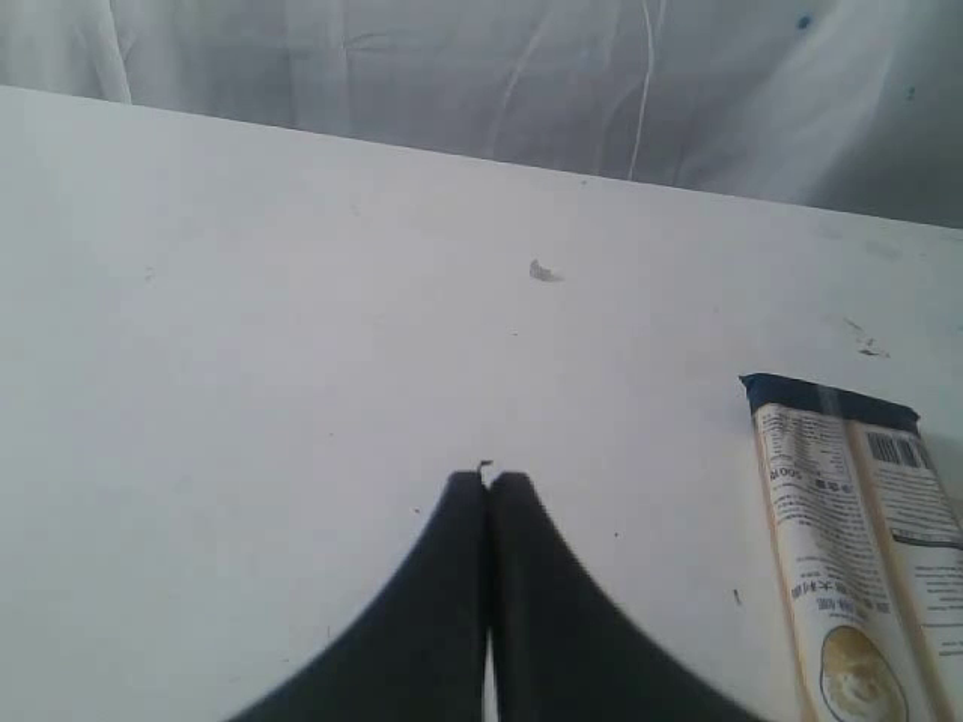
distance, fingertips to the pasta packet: 0.273 metres
